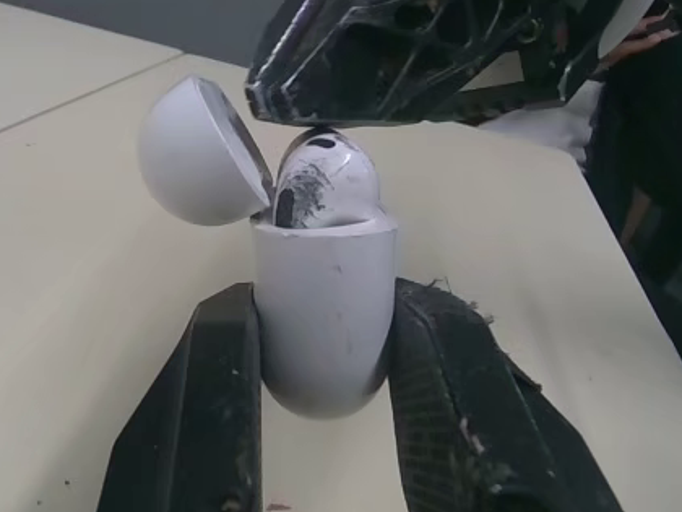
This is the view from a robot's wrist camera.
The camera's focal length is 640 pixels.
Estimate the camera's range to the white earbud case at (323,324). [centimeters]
7.9 cm

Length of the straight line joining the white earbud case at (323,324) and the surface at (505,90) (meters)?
0.090 m

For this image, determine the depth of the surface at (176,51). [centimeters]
61.4 cm

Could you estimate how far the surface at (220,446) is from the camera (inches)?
2.5 in

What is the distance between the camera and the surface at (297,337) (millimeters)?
80 mm

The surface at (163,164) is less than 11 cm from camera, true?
yes

